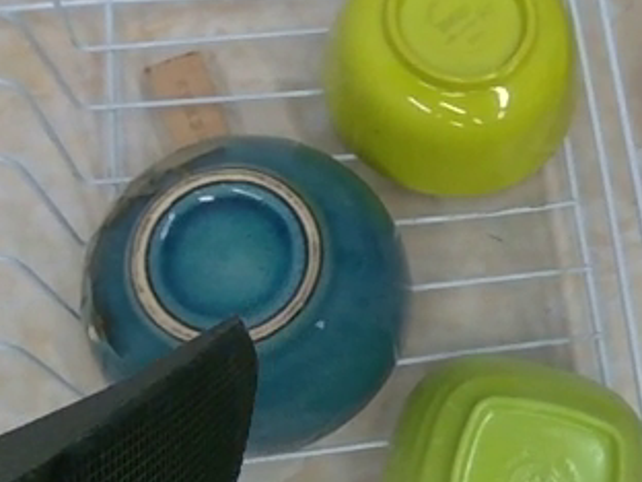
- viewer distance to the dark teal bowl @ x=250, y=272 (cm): 30.3
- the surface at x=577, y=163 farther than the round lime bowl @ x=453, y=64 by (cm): 6.3
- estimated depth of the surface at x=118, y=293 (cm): 31.2
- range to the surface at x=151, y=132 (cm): 42.1
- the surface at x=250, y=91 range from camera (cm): 42.3
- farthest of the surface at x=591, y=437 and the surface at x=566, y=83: surface at x=566, y=83
